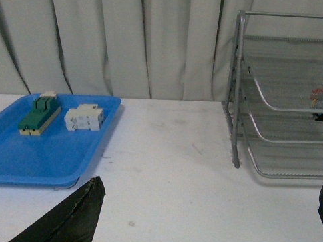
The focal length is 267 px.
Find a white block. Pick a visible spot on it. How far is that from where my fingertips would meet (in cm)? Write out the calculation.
Where the fingertips would meet: pixel (206, 180), depth ≈ 10.2 cm
White block: pixel (84, 118), depth ≈ 59.3 cm
Ahead = object depth - fingertip depth = 59.3 - 10.2 = 49.1 cm
Right of the fingertips ≈ -22.9 cm
Down from the fingertips ≈ -3.5 cm
Straight-line distance = √(ahead² + right² + down²) = √(49.1² + (-22.9)² + (-3.5)²) = 54.3 cm
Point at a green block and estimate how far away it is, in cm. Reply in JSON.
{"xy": [38, 114], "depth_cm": 60.6}
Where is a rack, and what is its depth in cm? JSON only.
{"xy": [236, 94], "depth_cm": 50.7}
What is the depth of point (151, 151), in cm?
54.6
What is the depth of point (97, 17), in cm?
61.5
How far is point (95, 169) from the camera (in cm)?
49.5
